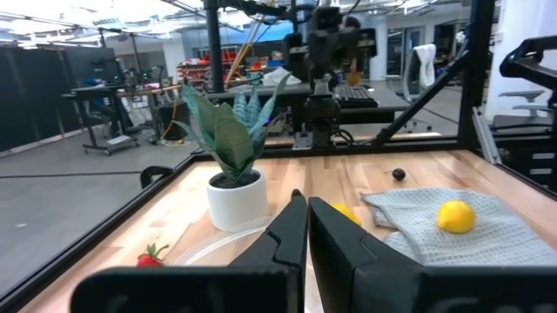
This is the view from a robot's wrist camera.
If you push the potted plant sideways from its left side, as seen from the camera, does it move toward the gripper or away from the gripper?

toward the gripper

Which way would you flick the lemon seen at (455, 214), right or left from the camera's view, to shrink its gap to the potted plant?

left

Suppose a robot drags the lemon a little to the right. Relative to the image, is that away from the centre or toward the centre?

away from the centre

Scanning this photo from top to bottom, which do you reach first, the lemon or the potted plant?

the potted plant

